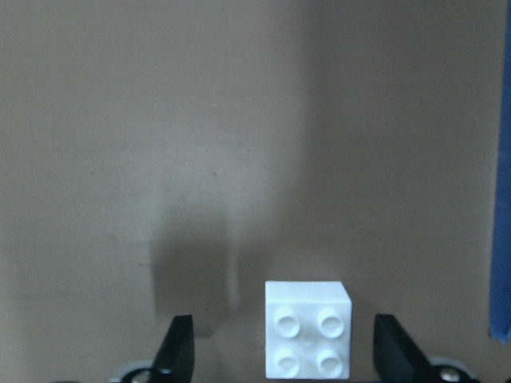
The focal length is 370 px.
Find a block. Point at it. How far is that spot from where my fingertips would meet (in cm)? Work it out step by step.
Where the fingertips would meet: pixel (286, 325), depth ≈ 16.0 cm
Block: pixel (307, 313), depth ≈ 13.8 cm
Forward = object depth - fingertip depth = 13.8 - 16.0 = -2.2 cm
Right of the fingertips ≈ 0.6 cm
Down from the fingertips ≈ -1.3 cm
Total distance = √(forward² + right² + down²) = √((-2.2)² + 0.6² + (-1.3)²) = 2.6 cm
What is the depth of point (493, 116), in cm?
14.1
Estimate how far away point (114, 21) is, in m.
0.14
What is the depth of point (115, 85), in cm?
14.1
